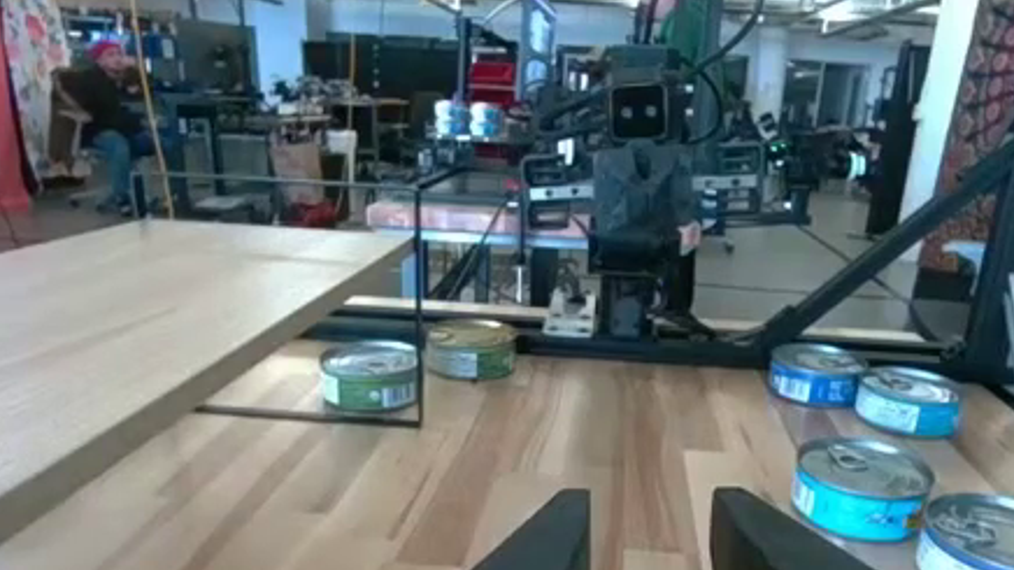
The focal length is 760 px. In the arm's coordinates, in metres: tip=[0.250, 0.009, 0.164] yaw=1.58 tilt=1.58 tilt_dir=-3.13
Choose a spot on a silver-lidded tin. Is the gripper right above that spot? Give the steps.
Silver-lidded tin: at (1008, 559)
Where the gripper would land: below the image
Gap right in the image ≈ 0.213 m
Gap up in the image ≈ 0.244 m
Image right, in the arm's axes = (cos(yaw), sin(yaw)) = (cos(1.58), sin(1.58)) = (-0.009, 1.000)
Image up, in the arm's axes = (-sin(yaw), cos(yaw)) = (-1.000, -0.009)
Move = gap right * image right + gap up * image up = 0.213 * (-0.009, 1.000) + 0.244 * (-1.000, -0.009) = (-0.246, 0.211) m
Goal = tip + move = (0.250, 0.009) + (-0.246, 0.211) = (0.004, 0.220) m
Distance to move = sqrt((-0.246)^2 + 0.211^2) = 0.324 m
Lined up (within 0.02 m)? 0.324 >= 0.02, so no
